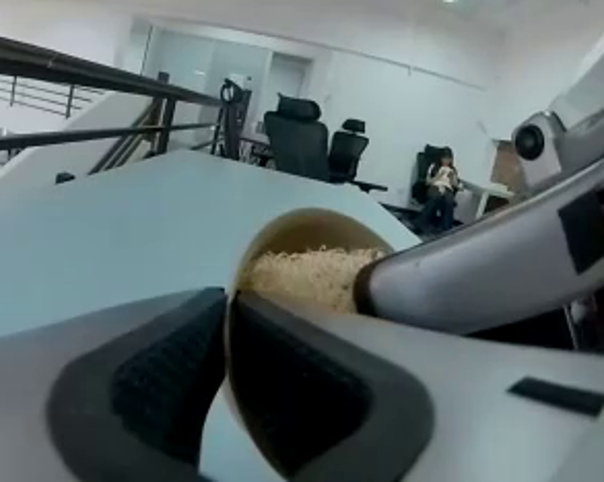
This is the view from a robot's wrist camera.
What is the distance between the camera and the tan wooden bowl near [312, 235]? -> It's roughly 0.15 m from the lens.
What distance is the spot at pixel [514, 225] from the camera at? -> The depth is 0.09 m.
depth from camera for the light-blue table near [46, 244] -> I'd say 0.32 m.
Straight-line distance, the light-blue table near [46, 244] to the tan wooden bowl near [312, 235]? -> My estimate is 0.37 m.
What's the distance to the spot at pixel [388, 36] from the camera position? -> 4.41 m or so.
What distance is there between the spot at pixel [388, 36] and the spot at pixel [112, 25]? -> Close to 4.75 m.
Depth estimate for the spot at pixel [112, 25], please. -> Maybe 3.71 m.
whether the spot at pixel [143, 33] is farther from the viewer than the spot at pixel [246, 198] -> Yes
